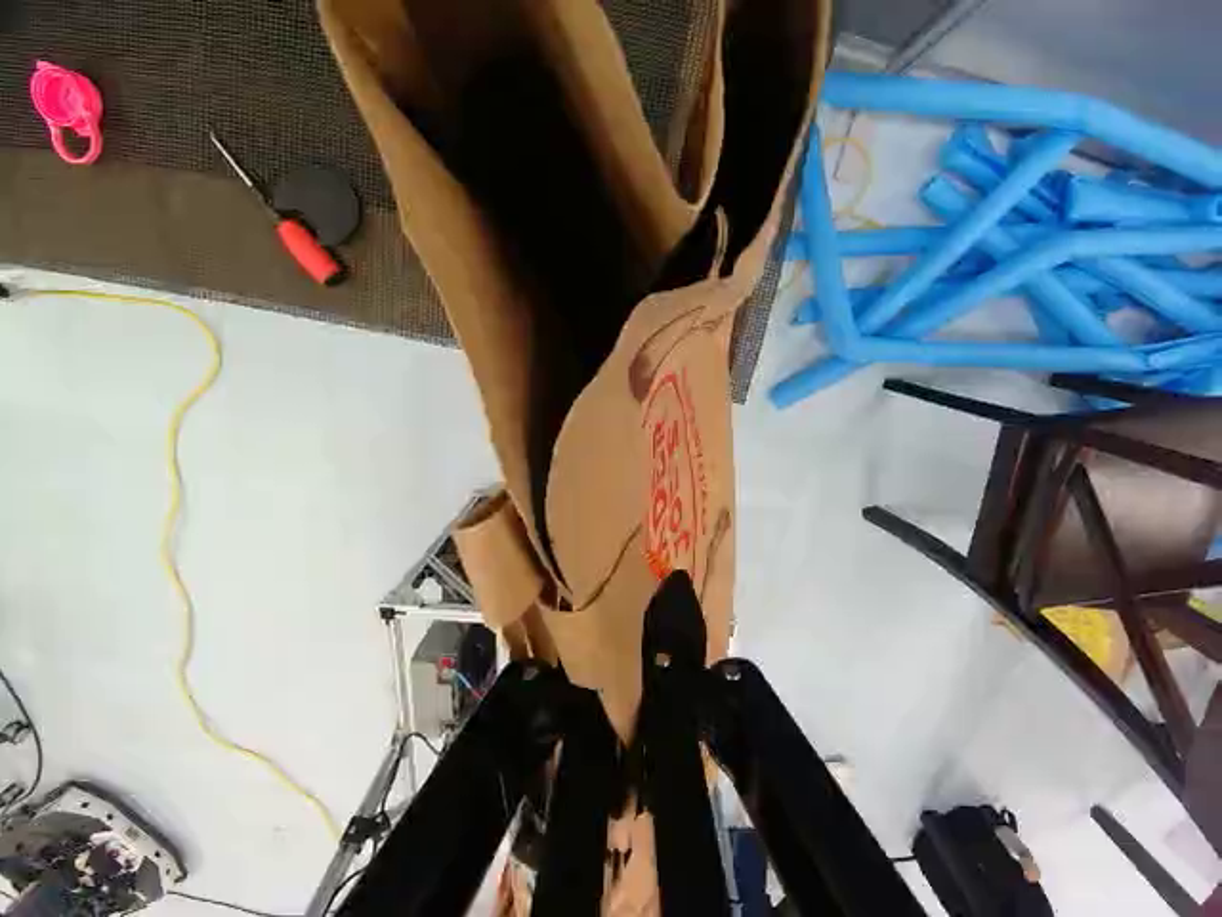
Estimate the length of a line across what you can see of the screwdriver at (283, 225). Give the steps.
Physical size ≈ 16.2 cm
Opposite edges: (222, 156), (334, 281)
Apparent size = √((334 - 222)² + (281 - 156)²) = 168 px
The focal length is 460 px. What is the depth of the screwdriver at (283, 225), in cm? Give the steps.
Depth = focal length × physical size / apparent size = 460 × 16.2 / 168 = 44.4 cm
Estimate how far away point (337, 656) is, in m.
1.390
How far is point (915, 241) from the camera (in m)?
0.998
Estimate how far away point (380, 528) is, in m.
1.263
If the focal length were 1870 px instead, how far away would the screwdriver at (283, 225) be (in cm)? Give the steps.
Depth = focal length × physical size / apparent size = 1870 × 16.2 / 168 = 180.3 cm
